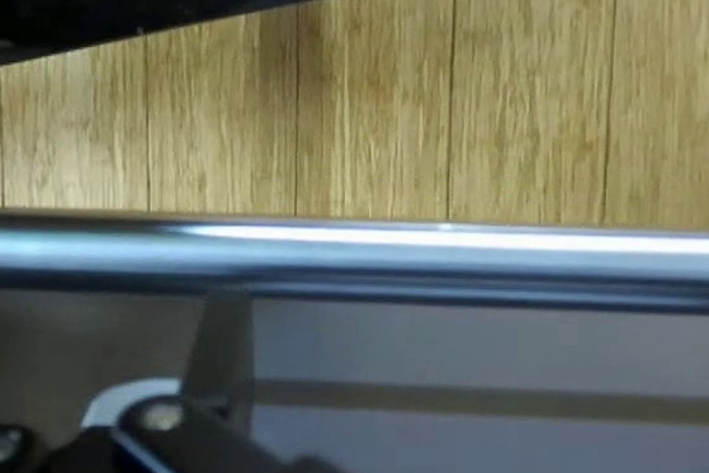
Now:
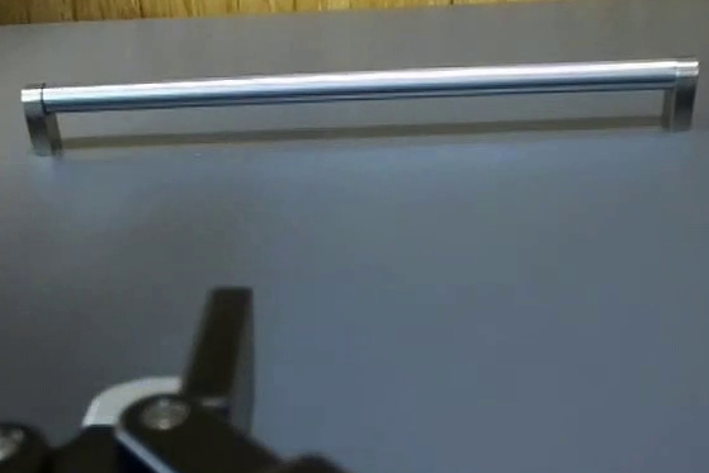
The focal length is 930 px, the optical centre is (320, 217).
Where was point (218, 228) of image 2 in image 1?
out of view
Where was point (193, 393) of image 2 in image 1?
on the gripper
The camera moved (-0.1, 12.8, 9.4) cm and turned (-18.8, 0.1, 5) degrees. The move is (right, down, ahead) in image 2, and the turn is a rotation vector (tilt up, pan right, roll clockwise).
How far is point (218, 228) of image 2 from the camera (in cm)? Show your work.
Same point in image 1: out of view, so can't triangulate
Depth ≈ 40.5 cm
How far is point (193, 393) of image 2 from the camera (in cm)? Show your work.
Same point in image 1: it moves with the camera, so can't triangulate
Depth ≈ 12.4 cm
